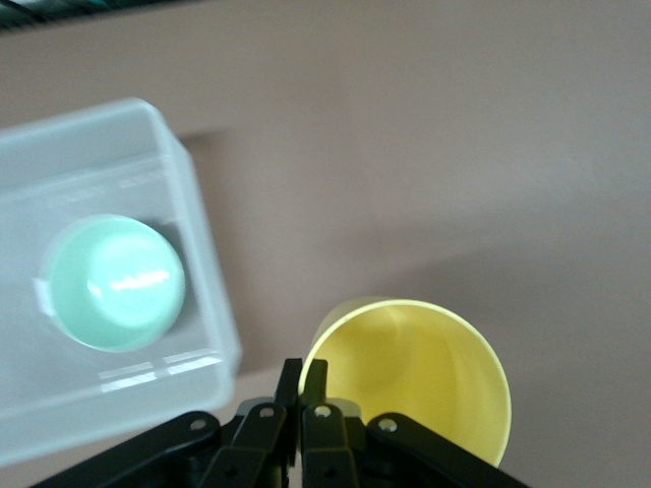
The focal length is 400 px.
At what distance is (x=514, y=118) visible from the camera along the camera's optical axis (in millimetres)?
406

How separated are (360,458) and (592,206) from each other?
16.30 inches

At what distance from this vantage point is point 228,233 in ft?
1.295

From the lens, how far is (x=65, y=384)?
15.35 inches

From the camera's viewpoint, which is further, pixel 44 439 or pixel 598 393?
pixel 598 393

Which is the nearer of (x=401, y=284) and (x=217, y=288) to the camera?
(x=217, y=288)

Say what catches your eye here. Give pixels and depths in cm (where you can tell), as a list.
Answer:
- cup (427, 377): 19.6 cm
- clear box (198, 254)

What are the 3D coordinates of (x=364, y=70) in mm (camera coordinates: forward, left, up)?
(400, -37, 181)

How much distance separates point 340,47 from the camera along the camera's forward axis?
1.311 feet

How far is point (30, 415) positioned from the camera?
387mm

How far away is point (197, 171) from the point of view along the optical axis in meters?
0.394

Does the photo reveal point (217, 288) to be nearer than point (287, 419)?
No

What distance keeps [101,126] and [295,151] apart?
0.561 ft

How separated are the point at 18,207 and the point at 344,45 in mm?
364

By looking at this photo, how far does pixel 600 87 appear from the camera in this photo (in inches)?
16.11

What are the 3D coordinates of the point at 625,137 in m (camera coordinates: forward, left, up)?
(0.410, -0.311, 0.116)

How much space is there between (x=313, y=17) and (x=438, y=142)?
18.0cm

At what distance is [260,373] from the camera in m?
0.396
